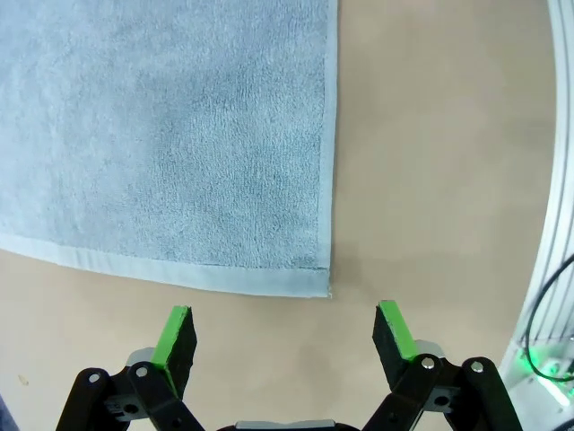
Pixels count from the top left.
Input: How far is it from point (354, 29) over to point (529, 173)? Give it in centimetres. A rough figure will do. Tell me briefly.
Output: It comes to 15 centimeters.
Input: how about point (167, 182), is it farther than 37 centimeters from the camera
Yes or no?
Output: No
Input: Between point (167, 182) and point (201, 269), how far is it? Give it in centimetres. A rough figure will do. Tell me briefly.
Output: That's roughly 6 centimeters.
